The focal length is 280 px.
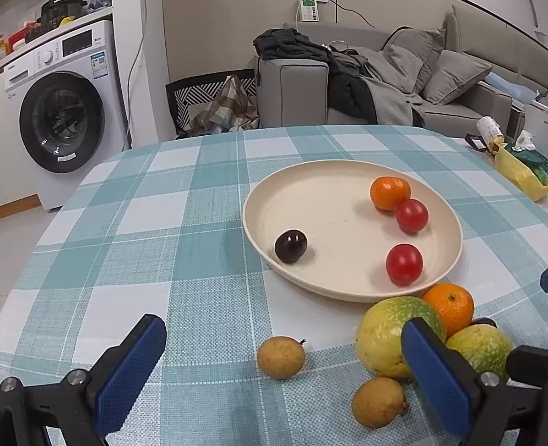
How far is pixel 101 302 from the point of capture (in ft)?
0.739

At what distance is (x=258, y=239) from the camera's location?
27.2cm

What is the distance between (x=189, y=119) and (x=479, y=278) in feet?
6.286

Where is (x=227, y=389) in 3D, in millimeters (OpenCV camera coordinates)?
(-32, 112, 165)

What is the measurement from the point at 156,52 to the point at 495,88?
6.807 feet

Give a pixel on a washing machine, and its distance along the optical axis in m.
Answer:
(61, 118), 1.059 m

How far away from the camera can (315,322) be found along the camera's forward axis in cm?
20.8

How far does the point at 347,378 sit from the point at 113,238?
11.58 inches

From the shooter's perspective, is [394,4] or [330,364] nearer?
[330,364]

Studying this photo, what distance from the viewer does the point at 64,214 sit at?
1.166ft

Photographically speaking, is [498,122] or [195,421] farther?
[498,122]

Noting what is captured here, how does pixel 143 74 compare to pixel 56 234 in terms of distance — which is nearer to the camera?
pixel 56 234

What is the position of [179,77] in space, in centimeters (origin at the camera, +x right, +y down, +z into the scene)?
(-62.3, -96.0, 160.5)

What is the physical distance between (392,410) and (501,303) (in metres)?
0.174

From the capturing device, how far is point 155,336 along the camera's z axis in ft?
0.333

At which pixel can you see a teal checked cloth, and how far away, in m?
(180, 232), 0.306 m

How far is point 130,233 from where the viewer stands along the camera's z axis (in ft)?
1.017

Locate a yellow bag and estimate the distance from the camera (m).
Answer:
(519, 168), 0.518 m

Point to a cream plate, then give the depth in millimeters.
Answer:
(336,205), 325 millimeters

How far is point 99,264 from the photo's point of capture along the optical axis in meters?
0.267

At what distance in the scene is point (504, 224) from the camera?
0.963 feet

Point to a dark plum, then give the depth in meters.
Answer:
[291, 246], 0.247 meters
